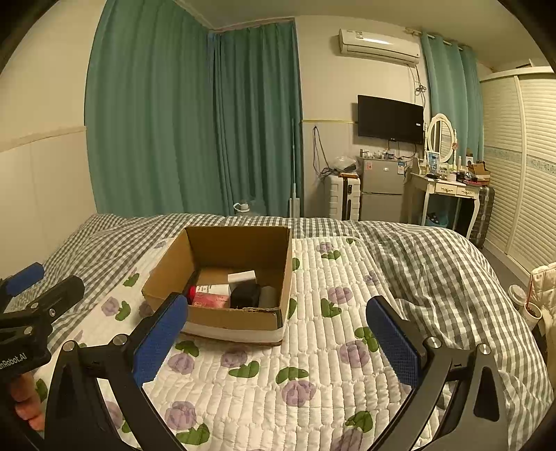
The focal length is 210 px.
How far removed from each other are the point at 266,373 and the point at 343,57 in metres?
2.518

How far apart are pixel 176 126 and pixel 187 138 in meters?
0.188

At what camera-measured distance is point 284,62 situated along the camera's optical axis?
1737mm

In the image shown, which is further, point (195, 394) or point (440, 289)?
point (440, 289)

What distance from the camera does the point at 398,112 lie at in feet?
5.412

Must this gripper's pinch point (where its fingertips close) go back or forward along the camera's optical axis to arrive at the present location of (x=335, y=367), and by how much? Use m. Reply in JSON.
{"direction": "forward", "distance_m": 0.121}

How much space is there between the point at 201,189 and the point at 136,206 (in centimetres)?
81.0

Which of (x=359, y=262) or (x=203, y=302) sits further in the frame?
(x=359, y=262)

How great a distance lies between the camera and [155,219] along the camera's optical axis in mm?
687

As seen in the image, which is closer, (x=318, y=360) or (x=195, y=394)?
(x=195, y=394)

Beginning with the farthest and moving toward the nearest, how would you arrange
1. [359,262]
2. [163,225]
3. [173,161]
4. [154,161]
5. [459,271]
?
[173,161]
[154,161]
[163,225]
[359,262]
[459,271]

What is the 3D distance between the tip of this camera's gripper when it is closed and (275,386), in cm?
20.6

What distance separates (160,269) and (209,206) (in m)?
1.847

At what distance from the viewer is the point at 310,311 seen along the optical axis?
359mm

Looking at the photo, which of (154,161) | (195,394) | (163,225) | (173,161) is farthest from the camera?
(173,161)

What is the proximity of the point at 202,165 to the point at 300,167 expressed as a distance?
3.246 feet

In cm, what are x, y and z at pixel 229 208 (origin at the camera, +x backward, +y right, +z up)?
(-241.8, -56.2, 28.8)

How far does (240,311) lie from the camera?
0.842ft

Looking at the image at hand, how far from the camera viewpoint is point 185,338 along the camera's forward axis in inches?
12.62

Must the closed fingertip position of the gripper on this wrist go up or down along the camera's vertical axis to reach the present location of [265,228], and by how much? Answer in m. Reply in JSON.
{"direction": "up", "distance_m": 0.046}

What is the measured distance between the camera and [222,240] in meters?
0.429

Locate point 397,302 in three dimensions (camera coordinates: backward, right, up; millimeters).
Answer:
(-299, 195, -114)

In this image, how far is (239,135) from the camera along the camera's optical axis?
212.7 cm

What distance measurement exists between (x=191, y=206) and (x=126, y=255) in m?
1.371

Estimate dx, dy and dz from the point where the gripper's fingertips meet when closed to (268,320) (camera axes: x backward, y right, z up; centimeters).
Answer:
(-13.6, -1.4, -7.8)

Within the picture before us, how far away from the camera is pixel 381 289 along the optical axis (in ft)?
1.106

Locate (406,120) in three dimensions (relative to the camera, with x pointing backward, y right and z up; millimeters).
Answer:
(-1663, 1297, 1138)
